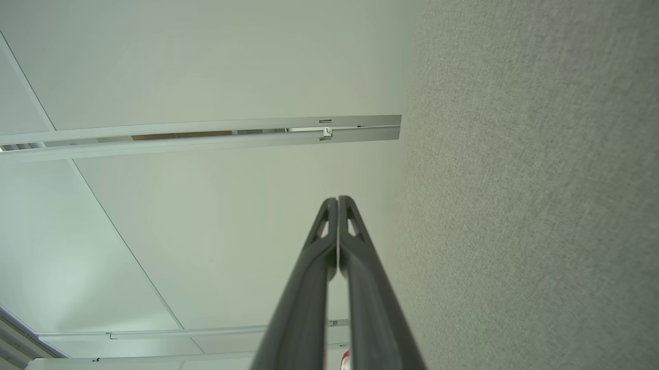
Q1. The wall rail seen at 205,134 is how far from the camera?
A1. I'd estimate 741 millimetres.

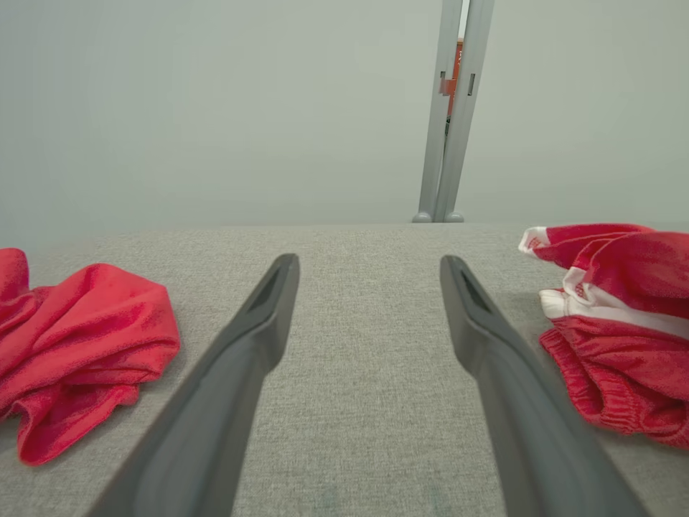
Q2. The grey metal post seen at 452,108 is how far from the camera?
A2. I'd estimate 594 millimetres.

